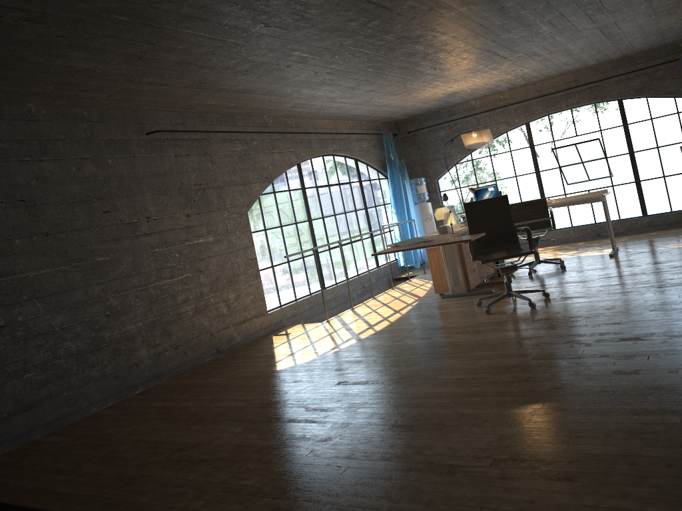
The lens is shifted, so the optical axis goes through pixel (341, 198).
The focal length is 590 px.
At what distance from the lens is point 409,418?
318 centimetres

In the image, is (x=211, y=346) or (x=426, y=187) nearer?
(x=211, y=346)

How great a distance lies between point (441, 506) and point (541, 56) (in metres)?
5.99

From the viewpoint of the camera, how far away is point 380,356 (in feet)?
15.1

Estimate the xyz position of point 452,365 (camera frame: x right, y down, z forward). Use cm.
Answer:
(75, 113, 398)

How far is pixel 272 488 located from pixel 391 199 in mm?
7090

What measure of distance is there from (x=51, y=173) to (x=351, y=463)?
3427mm

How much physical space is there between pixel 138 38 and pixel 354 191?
35.2 m

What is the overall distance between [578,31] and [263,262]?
106ft

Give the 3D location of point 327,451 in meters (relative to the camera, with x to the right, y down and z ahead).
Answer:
(-0.07, 1.28, 2.97)

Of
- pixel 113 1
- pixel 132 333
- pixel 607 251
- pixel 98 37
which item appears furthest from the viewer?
pixel 607 251

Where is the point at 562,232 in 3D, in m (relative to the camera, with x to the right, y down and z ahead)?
(3.42, 0.53, 9.07)

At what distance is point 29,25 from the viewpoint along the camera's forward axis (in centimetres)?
322

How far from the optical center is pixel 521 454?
2.52 meters

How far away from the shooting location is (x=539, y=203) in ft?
22.5

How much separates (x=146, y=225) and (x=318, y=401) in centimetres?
257

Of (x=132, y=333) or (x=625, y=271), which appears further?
(x=625, y=271)

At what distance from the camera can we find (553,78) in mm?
8945

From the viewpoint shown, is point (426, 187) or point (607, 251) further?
point (426, 187)

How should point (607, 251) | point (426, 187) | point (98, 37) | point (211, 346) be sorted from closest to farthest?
point (98, 37) < point (211, 346) < point (607, 251) < point (426, 187)

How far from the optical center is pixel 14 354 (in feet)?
13.9

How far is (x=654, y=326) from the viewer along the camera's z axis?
155 inches

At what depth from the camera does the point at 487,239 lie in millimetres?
5752
